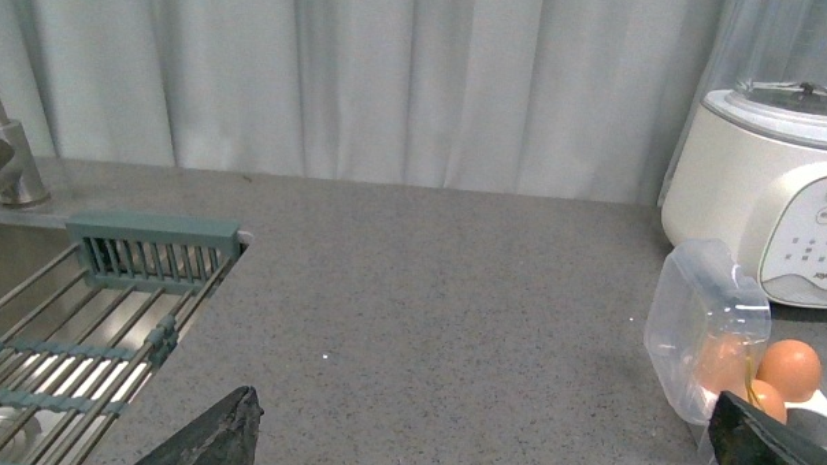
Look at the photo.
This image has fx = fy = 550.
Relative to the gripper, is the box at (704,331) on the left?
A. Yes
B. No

B.

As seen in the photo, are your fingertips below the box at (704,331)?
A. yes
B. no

A.

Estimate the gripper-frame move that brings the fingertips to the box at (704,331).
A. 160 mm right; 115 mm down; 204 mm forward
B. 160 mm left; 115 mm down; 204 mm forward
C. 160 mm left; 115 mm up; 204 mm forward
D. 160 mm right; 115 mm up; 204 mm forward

A.

